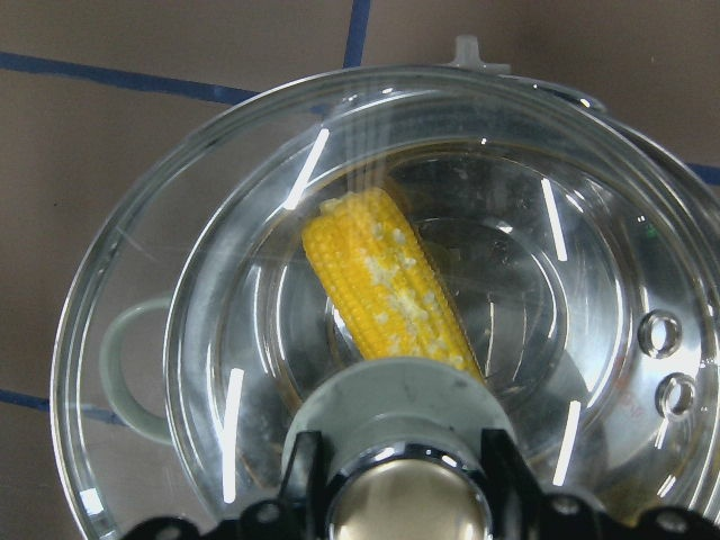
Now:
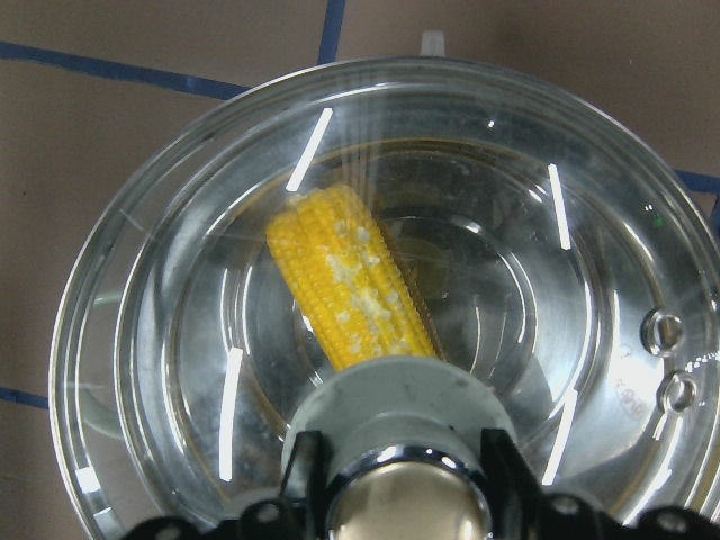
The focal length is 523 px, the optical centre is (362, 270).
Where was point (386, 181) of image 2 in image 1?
[421, 184]
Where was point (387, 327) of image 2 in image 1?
[424, 327]
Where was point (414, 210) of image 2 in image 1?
[446, 212]
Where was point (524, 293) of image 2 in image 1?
[555, 290]
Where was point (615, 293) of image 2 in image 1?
[644, 287]
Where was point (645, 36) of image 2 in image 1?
[665, 34]
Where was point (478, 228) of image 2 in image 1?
[509, 228]
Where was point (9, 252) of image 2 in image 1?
[40, 264]
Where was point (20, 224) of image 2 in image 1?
[50, 236]
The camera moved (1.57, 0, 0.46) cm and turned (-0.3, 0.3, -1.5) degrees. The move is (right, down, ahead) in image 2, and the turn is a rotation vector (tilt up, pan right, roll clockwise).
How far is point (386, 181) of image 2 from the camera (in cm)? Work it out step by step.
Same point in image 1: (421, 184)
Lens distortion: small
Corrected for the turn = (421, 184) rotated by (0.3, -0.3, 1.5) degrees = (421, 183)
Parallax in x = 421 - 386 = 35 px
Pixels from centre = 421 - 362 = 59 px
Depth = (focal length · move right - pixels from centre · move ahead) / parallax = (523 · 1.57 - 59 · 0.46) / 35 = (821.11 - 27.14) / 35 = 793.97 / 35 = 22.7 cm
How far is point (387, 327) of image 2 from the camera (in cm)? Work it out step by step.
Same point in image 1: (424, 327)
Lens distortion: small
Corrected for the turn = (424, 327) rotated by (0.3, -0.3, 1.5) degrees = (420, 326)
Parallax in x = 420 - 387 = 33 px
Pixels from centre = 420 - 362 = 58 px
Depth = (focal length · move right - pixels from centre · move ahead) / parallax = (523 · 1.57 - 58 · 0.46) / 33 = (821.11 - 26.68) / 33 = 794.43 / 33 = 24.1 cm
